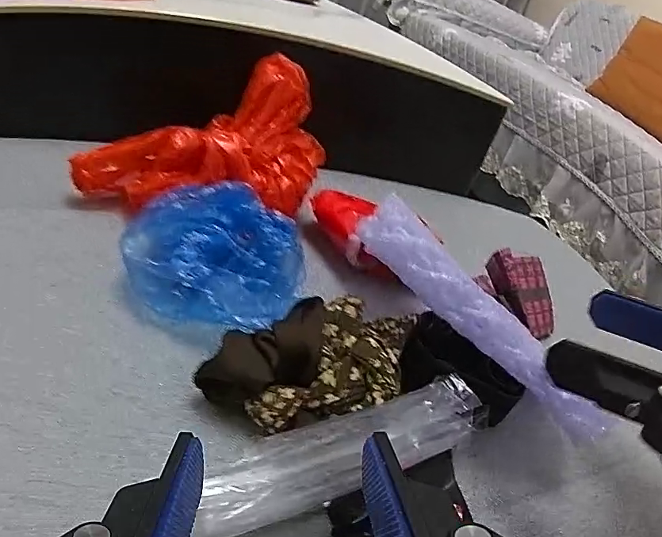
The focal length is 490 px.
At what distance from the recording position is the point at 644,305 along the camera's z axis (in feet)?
0.601

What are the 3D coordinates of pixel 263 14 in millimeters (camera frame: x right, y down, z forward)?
(-50, -210, 360)

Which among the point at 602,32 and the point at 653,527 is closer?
the point at 653,527

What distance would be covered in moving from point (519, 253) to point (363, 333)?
25.0cm

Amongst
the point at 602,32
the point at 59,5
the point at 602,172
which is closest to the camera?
the point at 59,5

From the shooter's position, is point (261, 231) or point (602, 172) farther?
point (602, 172)

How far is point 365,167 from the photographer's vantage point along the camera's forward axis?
0.379 m

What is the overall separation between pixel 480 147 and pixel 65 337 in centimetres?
35.3

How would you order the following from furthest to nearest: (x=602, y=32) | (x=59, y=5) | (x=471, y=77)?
(x=602, y=32)
(x=471, y=77)
(x=59, y=5)

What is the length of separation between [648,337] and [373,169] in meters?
0.251

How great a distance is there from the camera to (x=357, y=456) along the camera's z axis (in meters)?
0.142

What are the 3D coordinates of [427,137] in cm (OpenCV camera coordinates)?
(7.8, -10.6, 37.9)

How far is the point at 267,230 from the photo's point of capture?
0.230 meters

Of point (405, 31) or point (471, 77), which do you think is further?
point (405, 31)

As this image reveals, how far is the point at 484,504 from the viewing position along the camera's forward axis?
0.578 ft

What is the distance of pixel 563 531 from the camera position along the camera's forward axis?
0.572ft

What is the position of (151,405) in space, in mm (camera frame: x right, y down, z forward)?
(-65, 49, 164)

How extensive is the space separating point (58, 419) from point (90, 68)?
23.3 cm

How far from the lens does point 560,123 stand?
94.4 cm

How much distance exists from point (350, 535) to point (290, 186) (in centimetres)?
17.7

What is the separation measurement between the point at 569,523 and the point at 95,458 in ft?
0.652

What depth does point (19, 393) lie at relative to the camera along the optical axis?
146 mm

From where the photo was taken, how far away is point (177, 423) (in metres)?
0.163
